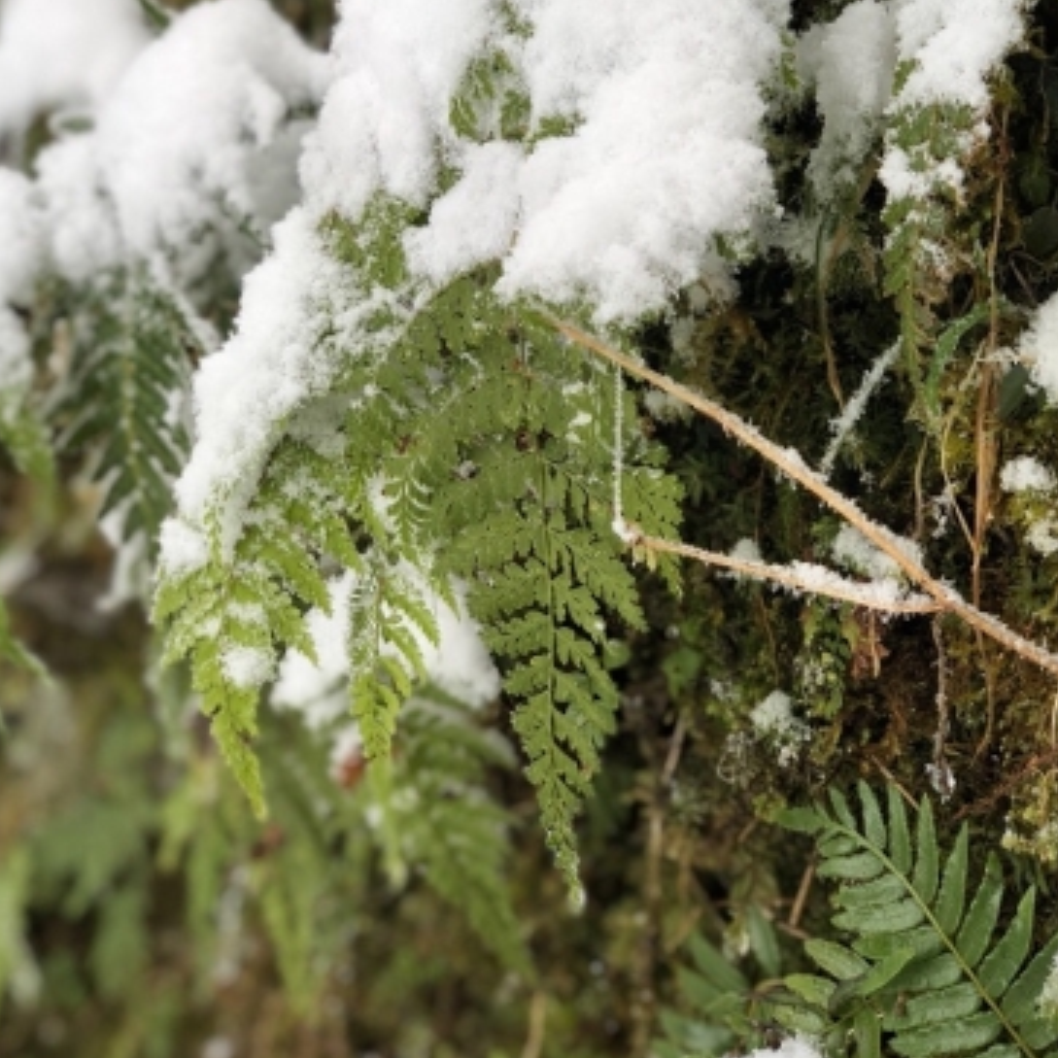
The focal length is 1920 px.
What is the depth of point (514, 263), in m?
0.434
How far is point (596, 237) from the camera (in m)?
0.426
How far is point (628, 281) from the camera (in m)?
0.425
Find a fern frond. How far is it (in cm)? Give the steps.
Pixel: (426, 526)
Edges: (257, 805), (491, 281)
Apparent span = √((491 − 257)² + (805 − 281)²) = 574 px
Real span ≈ 13.0 cm
Distance = focal length × real span / apparent span = 1920 × 13.0 / 574 = 43.5 cm
